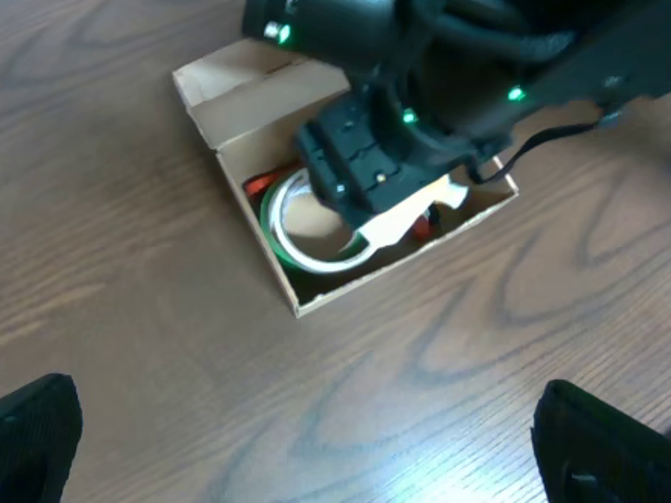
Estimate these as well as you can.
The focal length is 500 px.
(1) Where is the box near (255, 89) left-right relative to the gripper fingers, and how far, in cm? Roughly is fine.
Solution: 4 cm to the left, approximately.
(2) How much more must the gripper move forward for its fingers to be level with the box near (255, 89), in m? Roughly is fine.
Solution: Estimated 0.40 m.
